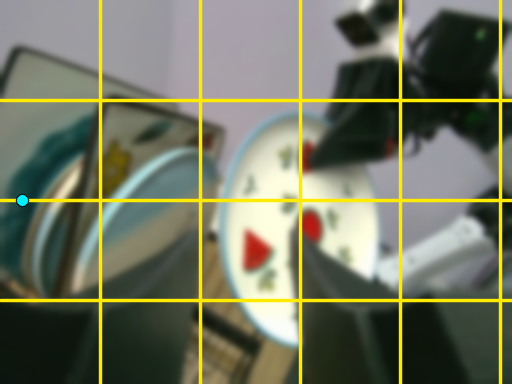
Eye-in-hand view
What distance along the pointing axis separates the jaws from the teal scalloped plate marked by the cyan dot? Looks like 83 millimeters.
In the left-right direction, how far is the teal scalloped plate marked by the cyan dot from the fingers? Roughly 191 millimeters left for the teal scalloped plate marked by the cyan dot.
